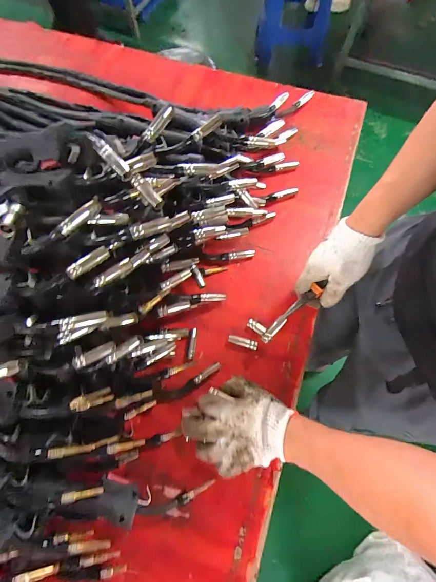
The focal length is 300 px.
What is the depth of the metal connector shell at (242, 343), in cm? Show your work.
Edges: (228, 338), (257, 346)
Real size ~ 5.6 cm
Size in the image = sqrt((257 - 228)**2 + (346 - 338)**2) = 30 px
Depth = focal length * real size / size in the image = 300 * 5.6 / 30 = 56.0 cm
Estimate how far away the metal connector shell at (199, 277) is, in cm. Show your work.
Edges: (193, 265), (203, 288)
Real size ~ 4.4 cm
Size in the image = sqrt((203 - 193)**2 + (288 - 265)**2) = 25 px
Depth = focal length * real size / size in the image = 300 * 4.4 / 25 = 52.8 cm
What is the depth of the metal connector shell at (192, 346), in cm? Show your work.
Edges: (194, 327), (190, 361)
Real size ~ 6.0 cm
Size in the image = sqrt((194 - 190)**2 + (361 - 327)**2) = 34 px
Depth = focal length * real size / size in the image = 300 * 6.0 / 34 = 52.9 cm
